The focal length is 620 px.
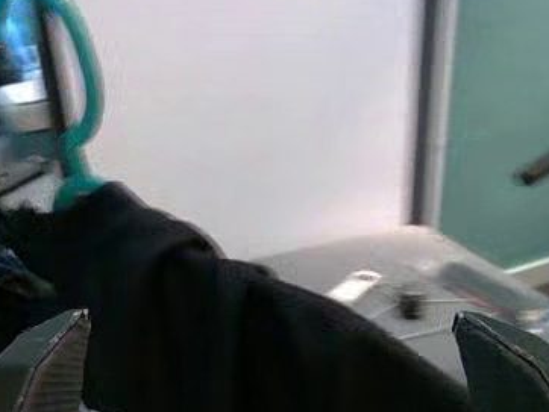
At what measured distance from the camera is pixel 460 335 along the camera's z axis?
109 millimetres

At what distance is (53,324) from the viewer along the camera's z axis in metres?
0.095

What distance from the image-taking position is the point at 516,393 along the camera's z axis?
89 millimetres

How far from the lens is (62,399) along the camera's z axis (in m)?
0.089

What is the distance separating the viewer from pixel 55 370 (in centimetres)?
8.7

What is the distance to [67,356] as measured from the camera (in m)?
0.093

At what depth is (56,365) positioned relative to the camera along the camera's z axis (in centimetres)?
8.8
